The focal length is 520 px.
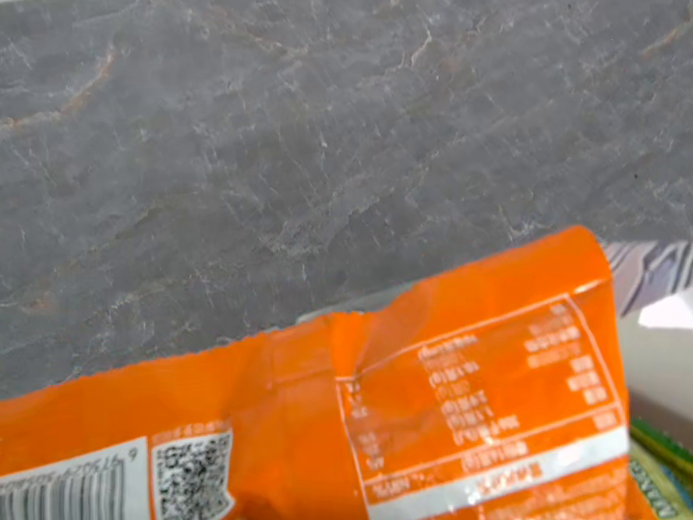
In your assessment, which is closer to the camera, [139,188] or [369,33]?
[139,188]

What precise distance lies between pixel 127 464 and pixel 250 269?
0.302 metres

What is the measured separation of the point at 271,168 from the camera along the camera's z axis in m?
0.425

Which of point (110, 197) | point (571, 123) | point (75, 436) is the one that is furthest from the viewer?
point (571, 123)

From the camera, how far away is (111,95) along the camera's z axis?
43.7cm

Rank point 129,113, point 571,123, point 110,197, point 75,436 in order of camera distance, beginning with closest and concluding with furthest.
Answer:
point 75,436
point 110,197
point 129,113
point 571,123

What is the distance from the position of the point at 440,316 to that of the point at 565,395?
2.6cm

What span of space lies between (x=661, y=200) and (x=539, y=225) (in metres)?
0.113

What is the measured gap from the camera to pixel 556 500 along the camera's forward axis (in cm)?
8.8

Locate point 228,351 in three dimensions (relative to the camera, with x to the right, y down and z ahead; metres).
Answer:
(-0.025, 0.018, 0.107)

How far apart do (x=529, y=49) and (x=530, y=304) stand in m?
0.466

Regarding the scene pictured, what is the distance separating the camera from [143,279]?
1.238 feet

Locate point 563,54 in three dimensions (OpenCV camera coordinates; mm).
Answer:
(199, -174, 510)

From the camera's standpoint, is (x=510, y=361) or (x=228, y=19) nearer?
(x=510, y=361)

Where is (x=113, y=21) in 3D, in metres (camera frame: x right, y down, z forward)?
(-0.205, -0.192, 0.467)

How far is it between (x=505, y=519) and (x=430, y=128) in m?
0.401

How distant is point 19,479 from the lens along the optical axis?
0.088 m

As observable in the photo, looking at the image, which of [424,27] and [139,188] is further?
[424,27]

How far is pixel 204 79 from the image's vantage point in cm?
45.3

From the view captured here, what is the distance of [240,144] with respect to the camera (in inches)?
17.00

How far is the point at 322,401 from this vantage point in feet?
0.308

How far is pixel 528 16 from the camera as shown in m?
0.523

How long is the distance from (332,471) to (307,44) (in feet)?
1.471
